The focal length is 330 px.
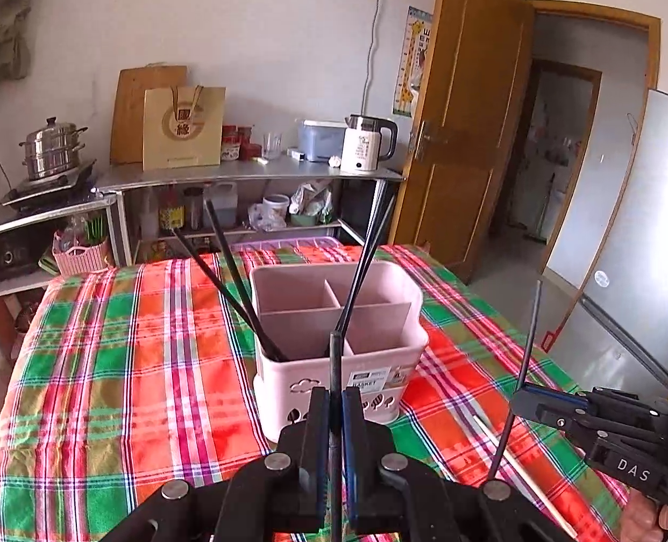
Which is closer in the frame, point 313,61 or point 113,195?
point 113,195

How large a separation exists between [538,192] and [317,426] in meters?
4.187

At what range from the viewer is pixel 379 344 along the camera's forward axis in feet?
1.037

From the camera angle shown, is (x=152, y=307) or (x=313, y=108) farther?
(x=313, y=108)

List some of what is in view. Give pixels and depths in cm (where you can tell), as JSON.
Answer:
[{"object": "paper bag", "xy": [184, 127], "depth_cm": 107.2}, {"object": "plaid tablecloth", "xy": [127, 365], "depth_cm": 32.8}, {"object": "stacked steamer pot", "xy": [52, 147]}, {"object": "wooden door", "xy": [471, 107], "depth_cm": 135.7}, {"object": "grey fridge", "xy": [665, 236]}, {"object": "white kettle", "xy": [367, 143], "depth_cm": 121.7}]

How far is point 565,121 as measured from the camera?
264.7 centimetres

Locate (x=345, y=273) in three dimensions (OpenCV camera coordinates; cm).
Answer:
(1.1, 0.2, 32.7)

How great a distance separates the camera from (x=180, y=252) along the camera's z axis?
1.466 m

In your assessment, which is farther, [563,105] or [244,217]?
[563,105]

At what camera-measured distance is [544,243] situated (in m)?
3.487

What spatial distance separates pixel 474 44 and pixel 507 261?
2.053m

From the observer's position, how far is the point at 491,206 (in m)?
1.841

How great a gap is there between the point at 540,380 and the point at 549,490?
183mm

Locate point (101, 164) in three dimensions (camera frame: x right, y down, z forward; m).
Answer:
(-1.013, -0.504, 1.141)

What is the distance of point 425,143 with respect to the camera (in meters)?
1.334

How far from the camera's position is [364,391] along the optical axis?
11.19 inches

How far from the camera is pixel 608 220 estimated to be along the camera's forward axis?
6.571ft

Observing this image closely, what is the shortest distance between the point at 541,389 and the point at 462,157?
1.555m
